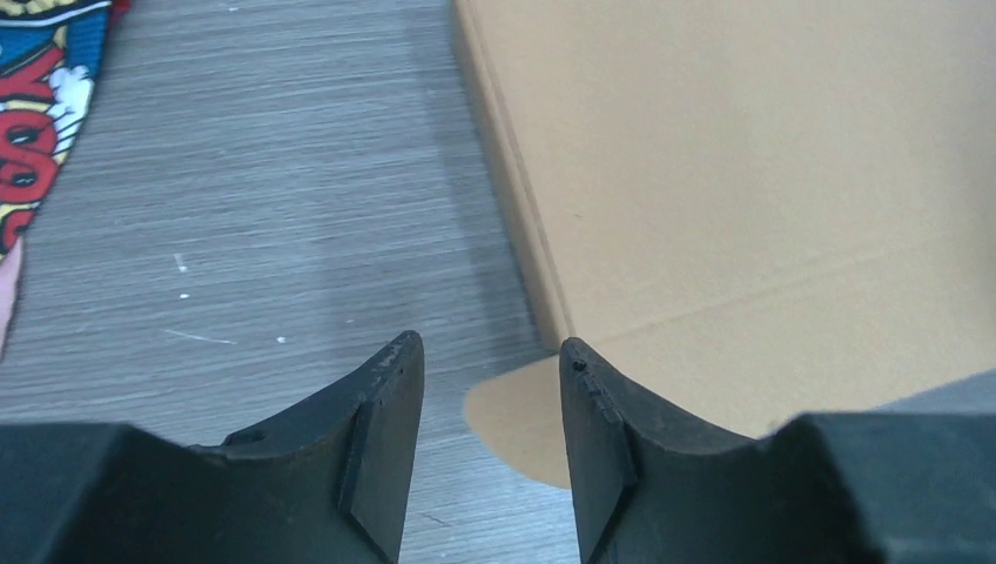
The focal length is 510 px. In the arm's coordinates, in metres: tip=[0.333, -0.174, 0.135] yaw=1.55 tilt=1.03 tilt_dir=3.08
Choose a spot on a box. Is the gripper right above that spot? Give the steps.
Box: at (752, 200)
Going straight down, the gripper lands at: (475, 355)
Gap right in the picture ≈ 0.117 m
Gap up in the picture ≈ 0.065 m
Picture right, in the arm's axes = (cos(yaw), sin(yaw)) = (cos(1.55), sin(1.55)) = (0.021, 1.000)
Picture up, in the arm's axes = (-sin(yaw), cos(yaw)) = (-1.000, 0.021)
Move = gap right × picture right + gap up × picture up = 0.117 × (0.021, 1.000) + 0.065 × (-1.000, 0.021) = (-0.063, 0.118) m
Target = tip + move = (0.333, -0.174) + (-0.063, 0.118) = (0.270, -0.056) m
Distance to move = √((-0.063)² + 0.118²) = 0.134 m
Lined up (within 0.02 m)? 0.134 ≥ 0.02, so no
